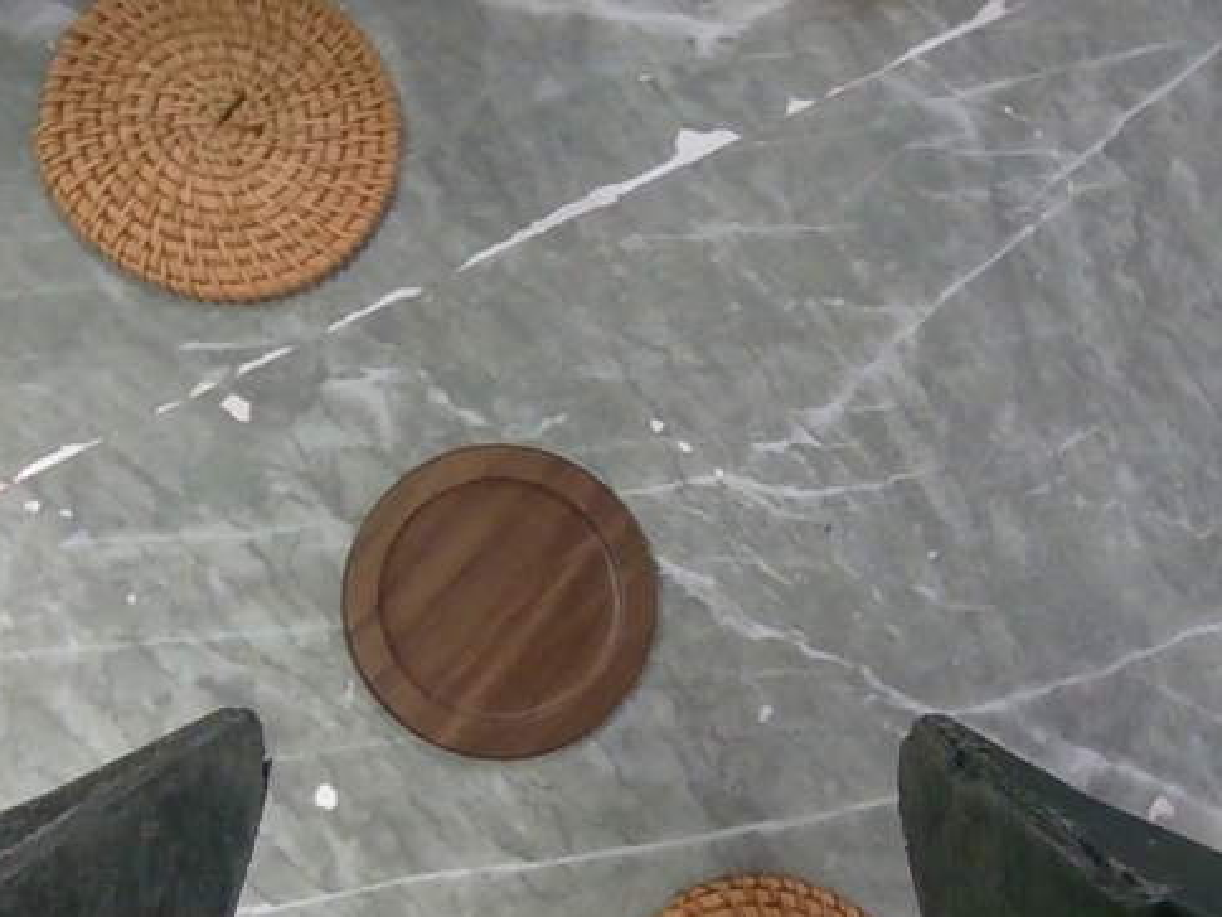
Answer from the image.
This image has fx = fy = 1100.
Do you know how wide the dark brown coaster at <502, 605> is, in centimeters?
8.9cm
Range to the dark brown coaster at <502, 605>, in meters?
Around 0.314m.
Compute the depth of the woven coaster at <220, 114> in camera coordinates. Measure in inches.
Roughly 12.1in.
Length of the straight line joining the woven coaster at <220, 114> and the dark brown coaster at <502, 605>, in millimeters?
I get 161mm.
